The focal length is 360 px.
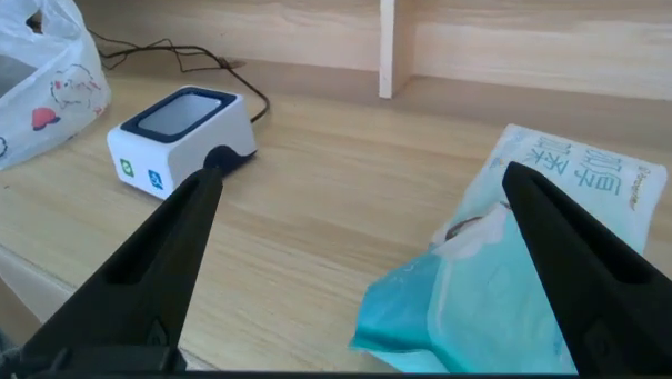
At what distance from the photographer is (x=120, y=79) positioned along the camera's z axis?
659 millimetres

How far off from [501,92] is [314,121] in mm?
257

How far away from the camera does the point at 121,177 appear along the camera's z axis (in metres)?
0.36

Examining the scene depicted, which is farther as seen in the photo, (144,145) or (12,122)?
(12,122)

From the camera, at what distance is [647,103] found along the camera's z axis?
43.2cm

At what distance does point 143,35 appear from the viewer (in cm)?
81.6

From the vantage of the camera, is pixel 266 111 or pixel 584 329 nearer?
pixel 584 329

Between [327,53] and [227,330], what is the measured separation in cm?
51.2

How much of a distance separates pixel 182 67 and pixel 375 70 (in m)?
0.38

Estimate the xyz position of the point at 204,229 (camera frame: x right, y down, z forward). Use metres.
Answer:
(-0.037, 0.011, 0.102)

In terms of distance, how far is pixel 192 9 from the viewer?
2.331 ft

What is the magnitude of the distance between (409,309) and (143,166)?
0.27m

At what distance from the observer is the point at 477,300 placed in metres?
0.14

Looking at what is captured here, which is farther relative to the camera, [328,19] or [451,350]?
[328,19]

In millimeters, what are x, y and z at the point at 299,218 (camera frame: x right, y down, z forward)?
(-31, 25, 309)

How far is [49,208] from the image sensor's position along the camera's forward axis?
35.2 centimetres

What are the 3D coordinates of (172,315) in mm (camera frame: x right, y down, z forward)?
(-37, 28, 82)

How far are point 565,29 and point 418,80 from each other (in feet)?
0.64

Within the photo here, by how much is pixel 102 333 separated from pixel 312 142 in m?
0.36

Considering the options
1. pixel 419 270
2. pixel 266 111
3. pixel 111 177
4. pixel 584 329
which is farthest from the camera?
pixel 266 111

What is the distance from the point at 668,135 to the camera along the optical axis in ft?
1.23

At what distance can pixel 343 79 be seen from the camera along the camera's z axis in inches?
22.68

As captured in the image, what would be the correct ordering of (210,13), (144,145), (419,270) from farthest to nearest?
(210,13)
(144,145)
(419,270)
